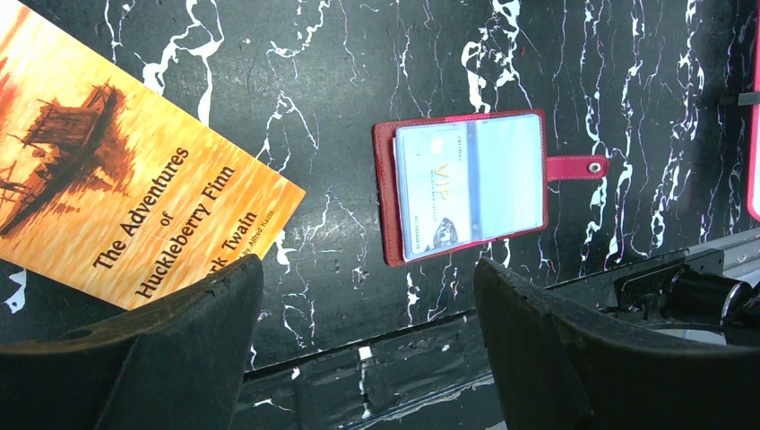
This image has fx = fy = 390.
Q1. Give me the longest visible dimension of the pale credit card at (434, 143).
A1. The span of the pale credit card at (434, 143) along its longest direction is 3.6 in.

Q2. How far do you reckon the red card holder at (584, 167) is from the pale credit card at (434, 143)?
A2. In the real scene, the red card holder at (584, 167) and the pale credit card at (434, 143) are separated by 6.1 in, point to point.

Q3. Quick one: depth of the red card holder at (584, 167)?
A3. Measured from the camera, the red card holder at (584, 167) is 13.3 in away.

